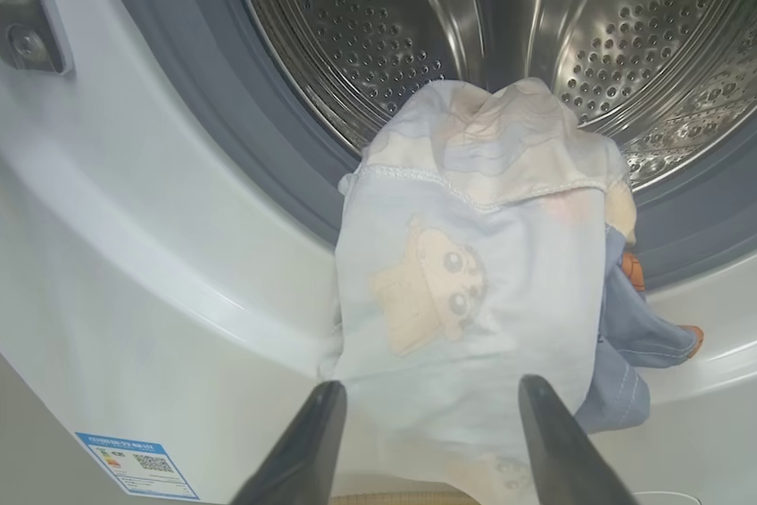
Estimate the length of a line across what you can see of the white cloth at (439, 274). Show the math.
True size ≈ 11.2 cm
Opposite edges: (336, 246), (598, 319)
Apparent size = √((598 - 336)² + (319 - 246)²) = 272 px
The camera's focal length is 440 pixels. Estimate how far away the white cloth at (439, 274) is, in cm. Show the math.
Distance = focal length · true size / apparent size = 440 · 11.2 / 272 = 18.1 cm
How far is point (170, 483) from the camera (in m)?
0.347
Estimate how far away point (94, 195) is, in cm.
18.9
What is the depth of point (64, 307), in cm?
22.1
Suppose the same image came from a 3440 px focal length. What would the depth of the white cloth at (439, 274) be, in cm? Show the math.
Distance = focal length · true size / apparent size = 3440 · 11.2 / 272 = 141.6 cm
